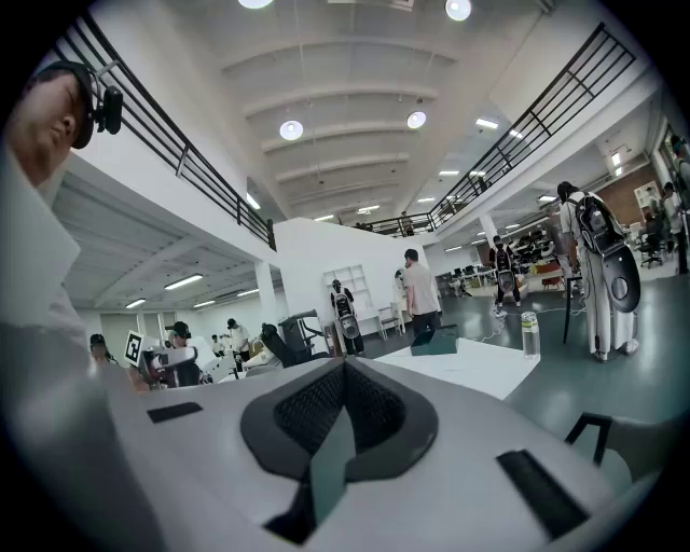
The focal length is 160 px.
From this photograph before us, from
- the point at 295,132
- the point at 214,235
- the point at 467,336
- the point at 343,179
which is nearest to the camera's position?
the point at 214,235

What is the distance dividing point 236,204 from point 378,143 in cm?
557.5

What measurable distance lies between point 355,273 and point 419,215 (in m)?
4.288

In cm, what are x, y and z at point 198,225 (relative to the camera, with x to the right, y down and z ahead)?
(-173.6, -60.9, 148.8)

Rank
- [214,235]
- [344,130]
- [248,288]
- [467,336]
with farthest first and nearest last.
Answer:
[248,288], [344,130], [467,336], [214,235]

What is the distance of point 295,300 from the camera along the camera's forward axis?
401.1cm

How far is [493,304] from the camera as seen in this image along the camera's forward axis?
324.1cm

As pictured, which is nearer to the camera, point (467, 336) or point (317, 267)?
point (467, 336)

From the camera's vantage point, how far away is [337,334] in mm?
3617

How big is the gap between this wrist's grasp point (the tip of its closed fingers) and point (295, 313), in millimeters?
4157

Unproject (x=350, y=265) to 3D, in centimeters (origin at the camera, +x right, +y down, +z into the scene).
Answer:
(12.4, -29.1, 406.8)

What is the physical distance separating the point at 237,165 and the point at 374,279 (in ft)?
14.401

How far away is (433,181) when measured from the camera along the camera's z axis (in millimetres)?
6930

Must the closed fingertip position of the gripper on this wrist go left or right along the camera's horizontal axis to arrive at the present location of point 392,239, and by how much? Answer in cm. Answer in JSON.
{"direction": "right", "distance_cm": 129.0}

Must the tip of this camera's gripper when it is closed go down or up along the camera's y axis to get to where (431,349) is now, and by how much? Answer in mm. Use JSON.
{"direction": "down", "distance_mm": 339}

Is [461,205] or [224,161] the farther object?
[461,205]

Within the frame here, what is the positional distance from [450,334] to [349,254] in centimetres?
350.9

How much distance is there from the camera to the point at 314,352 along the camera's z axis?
262.6 centimetres

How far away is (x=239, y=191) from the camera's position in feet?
10.134

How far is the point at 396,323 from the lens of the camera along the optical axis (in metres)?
3.758

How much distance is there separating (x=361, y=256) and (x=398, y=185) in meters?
6.026

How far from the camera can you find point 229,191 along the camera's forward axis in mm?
2579

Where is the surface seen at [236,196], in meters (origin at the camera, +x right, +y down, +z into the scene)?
(-2.166, -1.599, 2.680)

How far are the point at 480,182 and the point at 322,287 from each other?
5.866 m

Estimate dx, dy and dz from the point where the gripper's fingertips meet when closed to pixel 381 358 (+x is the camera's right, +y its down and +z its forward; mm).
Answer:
(229, 461, 851)

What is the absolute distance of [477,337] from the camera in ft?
6.668

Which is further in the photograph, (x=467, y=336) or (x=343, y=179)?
(x=343, y=179)
